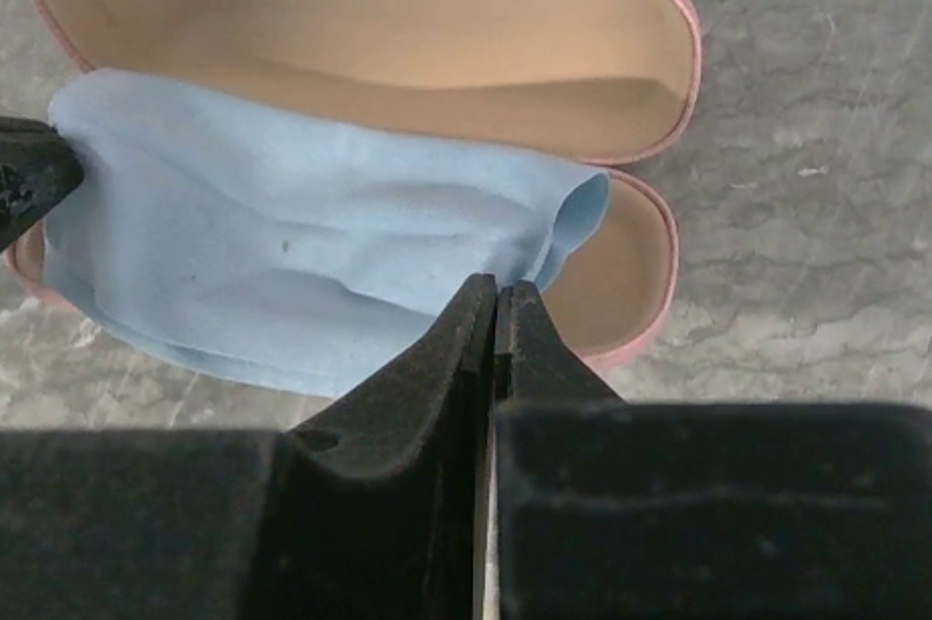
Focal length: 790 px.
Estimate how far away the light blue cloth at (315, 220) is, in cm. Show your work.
Actual size ≈ 5.5 cm
Edges: (282, 388), (335, 123)
Apparent size = √((335 − 282)² + (388 − 123)²) = 270 px
Distance from the camera = focal length × actual size / apparent size = 790 × 5.5 / 270 = 16.1 cm
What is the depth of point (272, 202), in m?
0.162
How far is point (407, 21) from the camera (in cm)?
18.8
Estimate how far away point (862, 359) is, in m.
0.202
